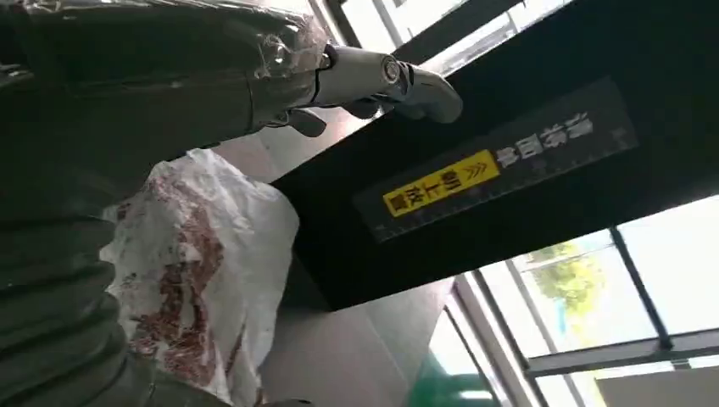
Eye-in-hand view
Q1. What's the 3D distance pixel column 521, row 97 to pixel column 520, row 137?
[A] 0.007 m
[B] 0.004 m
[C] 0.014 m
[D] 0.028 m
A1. D

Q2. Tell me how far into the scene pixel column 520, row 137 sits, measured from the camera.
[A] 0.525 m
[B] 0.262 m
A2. B

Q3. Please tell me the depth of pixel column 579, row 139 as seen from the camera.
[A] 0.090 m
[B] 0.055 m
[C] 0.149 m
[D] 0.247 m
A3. D

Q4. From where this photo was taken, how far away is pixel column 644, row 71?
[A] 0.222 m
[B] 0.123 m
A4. A

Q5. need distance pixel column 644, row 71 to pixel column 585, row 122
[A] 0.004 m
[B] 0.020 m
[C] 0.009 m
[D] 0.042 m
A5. D

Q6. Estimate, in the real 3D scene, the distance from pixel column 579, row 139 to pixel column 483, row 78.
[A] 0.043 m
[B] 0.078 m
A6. B

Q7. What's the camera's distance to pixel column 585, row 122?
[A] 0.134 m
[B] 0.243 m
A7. B

